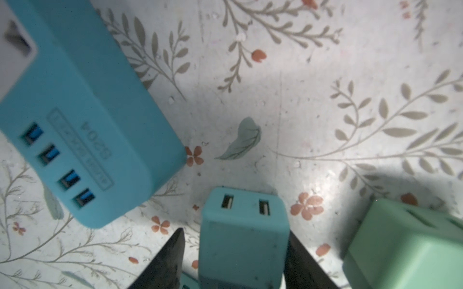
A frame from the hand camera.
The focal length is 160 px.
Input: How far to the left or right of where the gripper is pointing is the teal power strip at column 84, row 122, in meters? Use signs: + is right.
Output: -0.055
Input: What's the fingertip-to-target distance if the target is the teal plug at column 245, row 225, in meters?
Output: 0.036
